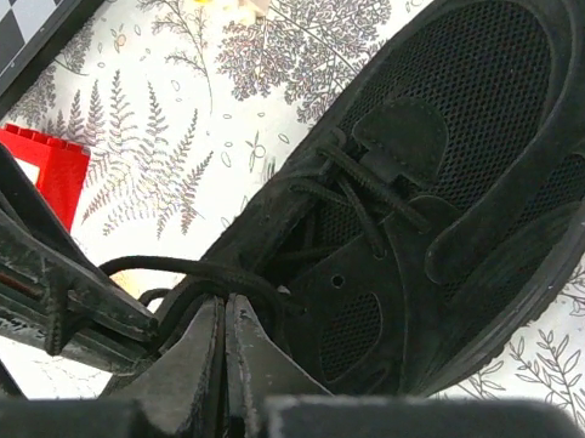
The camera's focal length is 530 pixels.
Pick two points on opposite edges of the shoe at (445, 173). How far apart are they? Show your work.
True size ≈ 10.3 cm
Edges: (347, 87), (566, 279)
Apparent size = √((566 − 347)² + (279 − 87)²) = 291 px
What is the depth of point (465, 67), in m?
0.16
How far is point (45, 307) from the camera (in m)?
0.12
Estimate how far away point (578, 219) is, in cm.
17.2
